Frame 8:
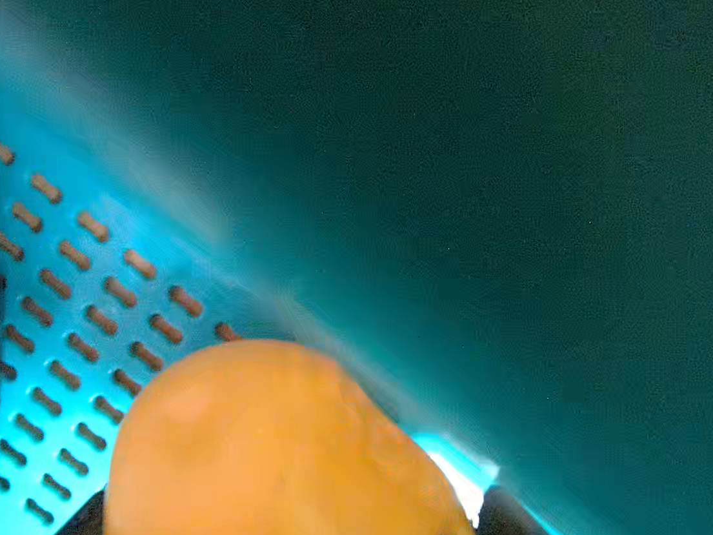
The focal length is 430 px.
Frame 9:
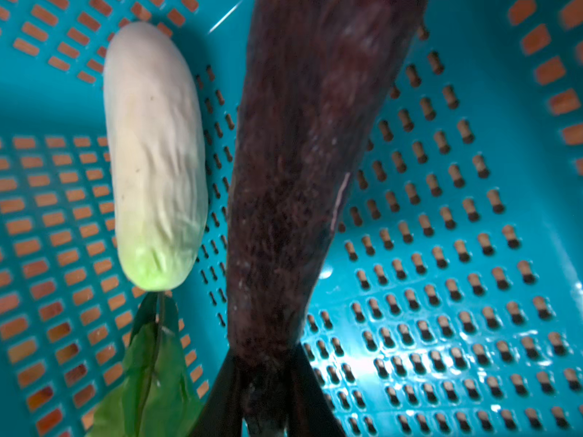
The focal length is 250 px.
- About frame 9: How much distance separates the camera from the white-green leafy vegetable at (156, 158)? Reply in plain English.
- The range from the camera to the white-green leafy vegetable at (156, 158) is 113 millimetres.
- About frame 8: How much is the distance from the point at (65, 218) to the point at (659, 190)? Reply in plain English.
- The distance separating the point at (65, 218) and the point at (659, 190) is roughly 152 millimetres.
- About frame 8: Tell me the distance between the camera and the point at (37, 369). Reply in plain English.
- The point at (37, 369) appears at a camera distance of 109 millimetres.
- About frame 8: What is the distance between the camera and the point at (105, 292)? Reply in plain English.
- The point at (105, 292) is at a depth of 108 millimetres.
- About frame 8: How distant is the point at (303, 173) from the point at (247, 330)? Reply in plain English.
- The Euclidean distance from the point at (247, 330) to the point at (303, 173) measures 42 millimetres.
